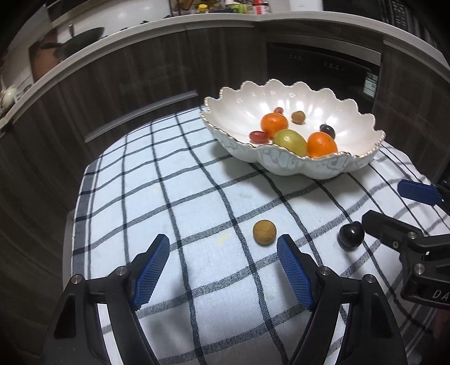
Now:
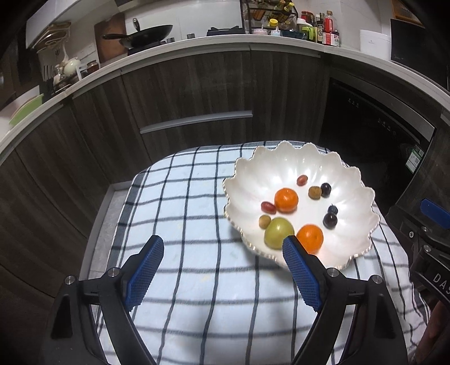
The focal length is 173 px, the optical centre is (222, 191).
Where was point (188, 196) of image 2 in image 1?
[157, 159]
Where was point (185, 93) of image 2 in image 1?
[125, 85]
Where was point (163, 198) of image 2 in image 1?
[126, 171]
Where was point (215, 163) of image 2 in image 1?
[177, 124]
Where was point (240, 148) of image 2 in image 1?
[198, 108]
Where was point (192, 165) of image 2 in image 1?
[151, 133]
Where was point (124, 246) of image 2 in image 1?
[88, 244]
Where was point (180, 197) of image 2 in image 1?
[147, 162]
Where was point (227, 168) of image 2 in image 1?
[193, 124]
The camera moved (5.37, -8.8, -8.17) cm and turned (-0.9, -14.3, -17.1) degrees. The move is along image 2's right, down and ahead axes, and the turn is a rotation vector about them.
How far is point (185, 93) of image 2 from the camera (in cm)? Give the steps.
Same point in image 1: (125, 85)
Lens distortion: too large to triangulate
Depth ≈ 69.0 cm
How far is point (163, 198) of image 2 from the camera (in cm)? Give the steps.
Same point in image 1: (126, 171)
Lens distortion: too large to triangulate
Depth ≈ 36.3 cm
